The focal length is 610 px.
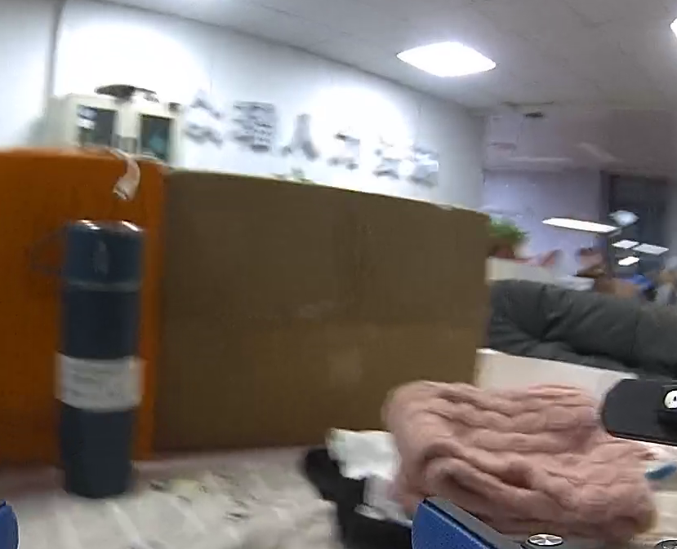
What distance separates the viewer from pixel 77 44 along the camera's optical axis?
3581 mm

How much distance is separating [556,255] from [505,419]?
557.3cm

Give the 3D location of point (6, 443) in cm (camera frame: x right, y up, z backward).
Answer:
(-28.0, -14.1, -44.9)

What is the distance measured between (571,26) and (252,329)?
3.88 metres

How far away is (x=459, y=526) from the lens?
11.5cm

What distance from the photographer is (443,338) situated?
72.7 cm

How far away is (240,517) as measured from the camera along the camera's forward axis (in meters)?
0.43

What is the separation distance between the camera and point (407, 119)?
18.032 feet

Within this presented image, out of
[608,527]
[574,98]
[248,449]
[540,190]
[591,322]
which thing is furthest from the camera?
[540,190]

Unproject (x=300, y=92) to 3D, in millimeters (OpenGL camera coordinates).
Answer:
(-263, 1449, -4719)

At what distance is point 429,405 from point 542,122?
19.813ft

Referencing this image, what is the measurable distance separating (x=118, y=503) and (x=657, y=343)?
1738 millimetres

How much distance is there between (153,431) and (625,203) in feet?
22.02

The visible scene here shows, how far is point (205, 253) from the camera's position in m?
0.57

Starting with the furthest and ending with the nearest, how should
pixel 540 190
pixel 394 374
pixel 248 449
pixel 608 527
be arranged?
pixel 540 190 → pixel 394 374 → pixel 248 449 → pixel 608 527

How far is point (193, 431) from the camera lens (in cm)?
57.4

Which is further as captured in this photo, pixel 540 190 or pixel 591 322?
pixel 540 190

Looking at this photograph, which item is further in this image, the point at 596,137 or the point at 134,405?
the point at 596,137

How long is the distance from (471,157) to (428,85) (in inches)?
41.41

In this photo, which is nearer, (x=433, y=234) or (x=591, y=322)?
(x=433, y=234)

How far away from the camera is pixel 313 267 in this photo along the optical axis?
2.080 ft

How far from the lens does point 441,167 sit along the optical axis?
5.82m

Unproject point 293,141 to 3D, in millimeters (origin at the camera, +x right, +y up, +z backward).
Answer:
(-325, 1039, -4695)
